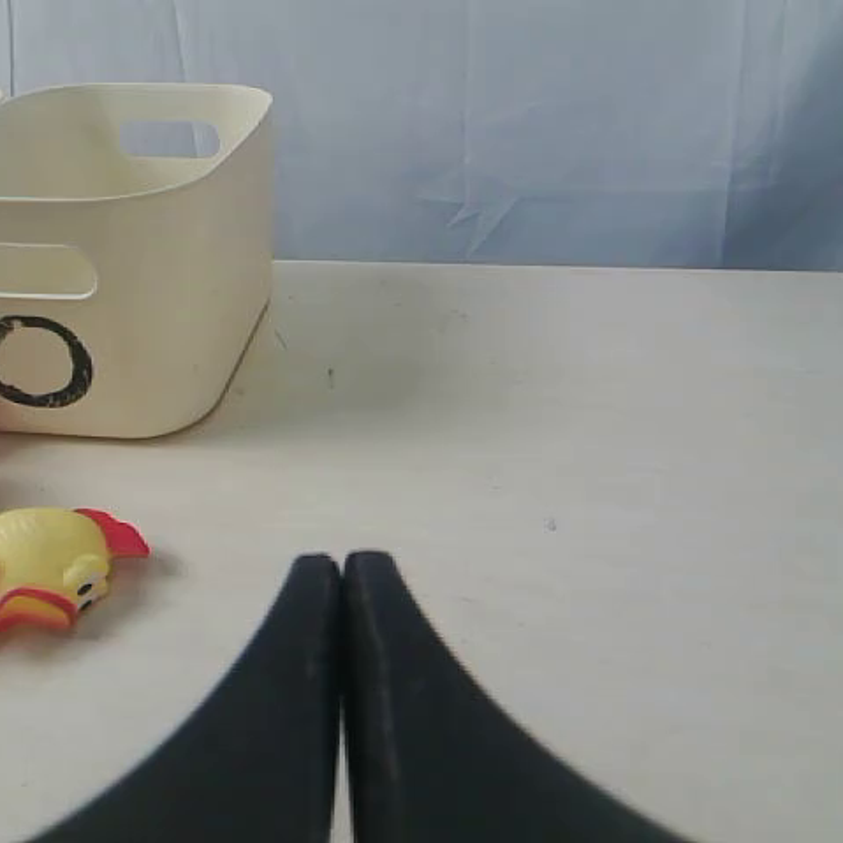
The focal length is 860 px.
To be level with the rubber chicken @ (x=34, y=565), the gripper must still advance 20cm.
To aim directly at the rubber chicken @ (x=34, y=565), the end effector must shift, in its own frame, down.
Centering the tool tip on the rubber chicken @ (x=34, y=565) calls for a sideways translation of 12cm to the left.
